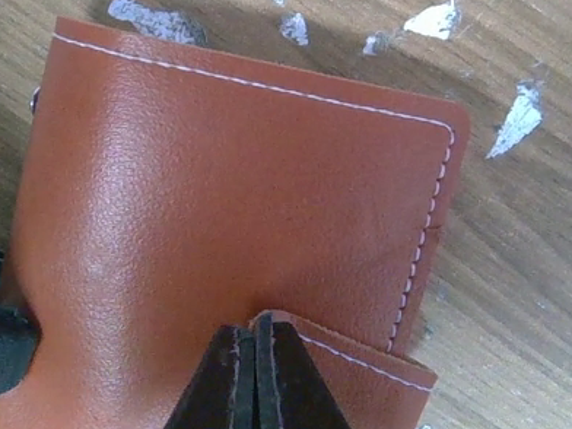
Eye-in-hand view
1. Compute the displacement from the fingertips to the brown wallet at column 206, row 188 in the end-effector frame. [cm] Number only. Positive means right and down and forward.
-0.8, -2.5, 1.3
